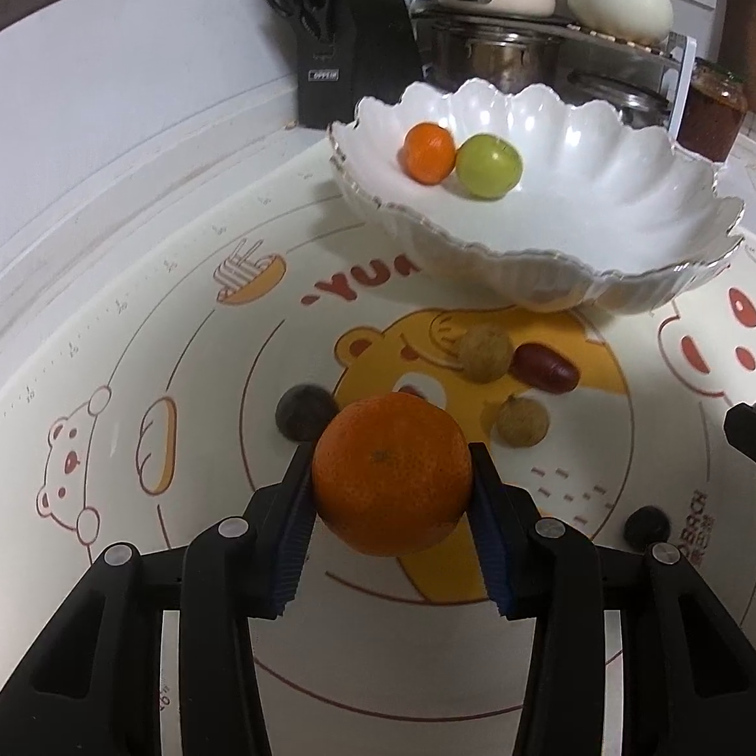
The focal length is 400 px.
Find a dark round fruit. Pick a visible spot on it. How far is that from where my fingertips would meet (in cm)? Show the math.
Where the fingertips would meet: pixel (389, 455), depth ≈ 13.1 cm
Dark round fruit: pixel (304, 413), depth ≈ 16.3 cm
Ahead = object depth - fingertip depth = 16.3 - 13.1 = 3.2 cm
Right of the fingertips ≈ -3.5 cm
Down from the fingertips ≈ -0.9 cm
Total distance = sqrt(ahead^2 + right^2 + down^2) = sqrt(3.2^2 + (-3.5)^2 + (-0.9)^2) = 4.8 cm
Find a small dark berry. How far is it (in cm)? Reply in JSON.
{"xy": [646, 527], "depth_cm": 12.8}
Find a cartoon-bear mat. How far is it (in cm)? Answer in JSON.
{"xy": [134, 377], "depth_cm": 20.4}
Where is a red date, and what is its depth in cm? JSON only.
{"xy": [544, 368], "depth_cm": 17.9}
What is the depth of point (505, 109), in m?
0.31
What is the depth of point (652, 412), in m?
0.17
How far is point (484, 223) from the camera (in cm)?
25.9
